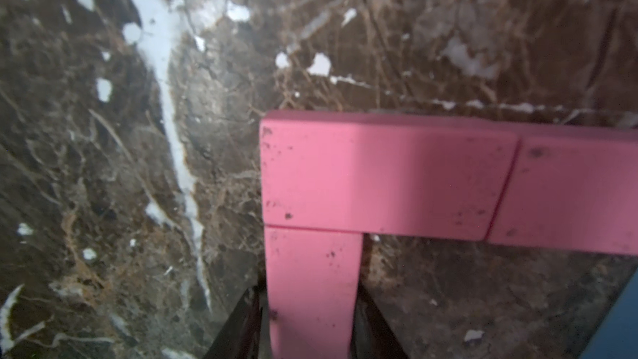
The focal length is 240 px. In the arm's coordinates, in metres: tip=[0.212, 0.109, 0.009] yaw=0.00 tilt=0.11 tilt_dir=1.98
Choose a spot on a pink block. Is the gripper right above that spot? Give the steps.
Pink block: at (314, 259)
Where the gripper would land: (304, 296)
Offset right in the image ≈ 0.004 m
Offset up in the image ≈ 0.027 m
Image right, in the arm's axes = (cos(yaw), sin(yaw)) = (cos(0.00), sin(0.00)) = (1.000, 0.000)
Image up, in the arm's axes = (-sin(yaw), cos(yaw)) = (0.000, 1.000)
Move = offset right × image right + offset up × image up = 0.004 × (1.000, 0.000) + 0.027 × (0.000, 1.000) = (0.004, 0.027) m
Goal = tip + move = (0.212, 0.109) + (0.004, 0.027) = (0.216, 0.136) m
Length of the move = √(0.004² + 0.027²) = 0.027 m
Lined up (within 0.02 m)? 0.027 ≥ 0.02, so no
